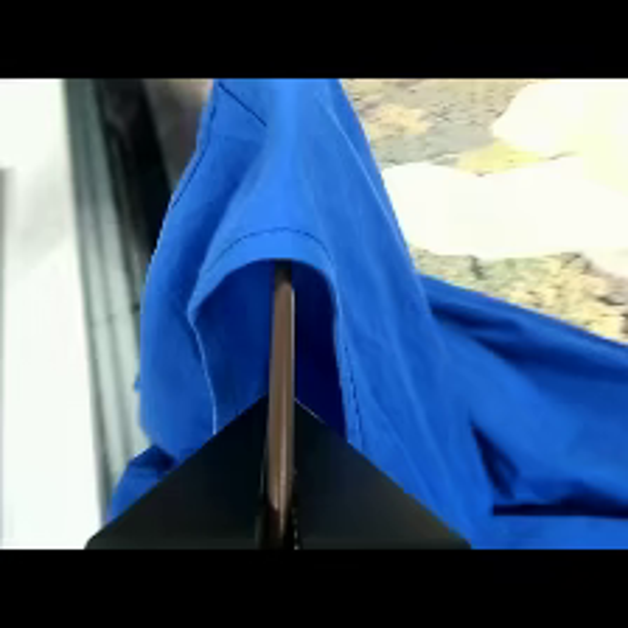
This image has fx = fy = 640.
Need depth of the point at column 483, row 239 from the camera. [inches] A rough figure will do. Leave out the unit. 20
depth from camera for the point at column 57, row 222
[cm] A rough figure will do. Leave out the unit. 68
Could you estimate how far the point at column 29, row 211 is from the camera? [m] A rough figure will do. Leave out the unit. 0.71
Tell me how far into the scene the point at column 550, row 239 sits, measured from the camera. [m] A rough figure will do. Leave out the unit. 0.50
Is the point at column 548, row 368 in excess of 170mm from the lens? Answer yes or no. yes
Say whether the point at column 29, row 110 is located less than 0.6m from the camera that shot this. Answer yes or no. no
